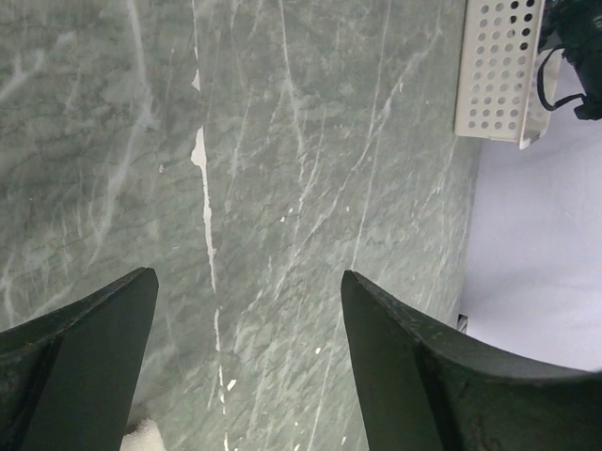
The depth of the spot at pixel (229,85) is 230 millimetres.
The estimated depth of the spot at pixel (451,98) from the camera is 532 millimetres.
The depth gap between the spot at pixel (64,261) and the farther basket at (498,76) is 330 millimetres.
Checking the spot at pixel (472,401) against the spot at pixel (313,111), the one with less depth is the spot at pixel (472,401).
